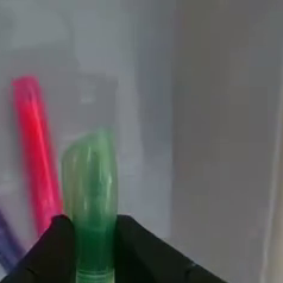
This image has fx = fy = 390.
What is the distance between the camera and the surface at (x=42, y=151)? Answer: 14.4 centimetres
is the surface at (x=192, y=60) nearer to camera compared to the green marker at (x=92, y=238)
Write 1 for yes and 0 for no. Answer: 0
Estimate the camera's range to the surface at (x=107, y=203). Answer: 10.0 centimetres
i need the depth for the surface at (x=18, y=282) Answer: 6.2 centimetres
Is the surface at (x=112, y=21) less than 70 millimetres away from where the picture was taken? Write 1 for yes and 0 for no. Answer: 0
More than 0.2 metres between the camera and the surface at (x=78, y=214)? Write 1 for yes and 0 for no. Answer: 0
